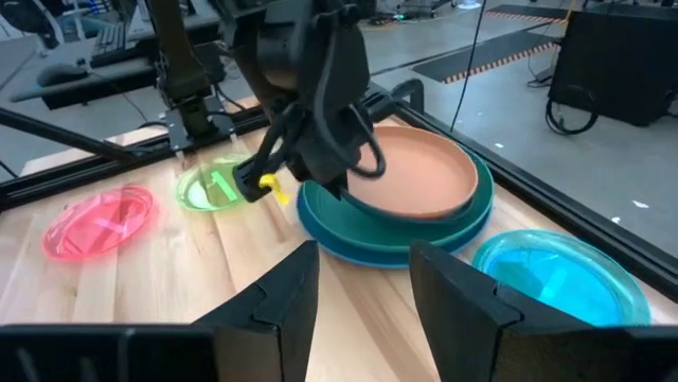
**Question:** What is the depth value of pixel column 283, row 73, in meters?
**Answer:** 0.249 meters

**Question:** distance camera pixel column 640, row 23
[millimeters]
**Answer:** 1727 millimeters

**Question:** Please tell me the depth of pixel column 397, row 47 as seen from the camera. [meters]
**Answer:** 3.472 meters

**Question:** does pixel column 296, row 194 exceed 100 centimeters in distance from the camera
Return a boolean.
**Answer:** false

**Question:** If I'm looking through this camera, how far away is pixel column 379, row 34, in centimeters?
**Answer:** 387.2 centimeters

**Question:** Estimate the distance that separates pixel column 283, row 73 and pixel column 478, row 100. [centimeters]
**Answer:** 248.9 centimeters

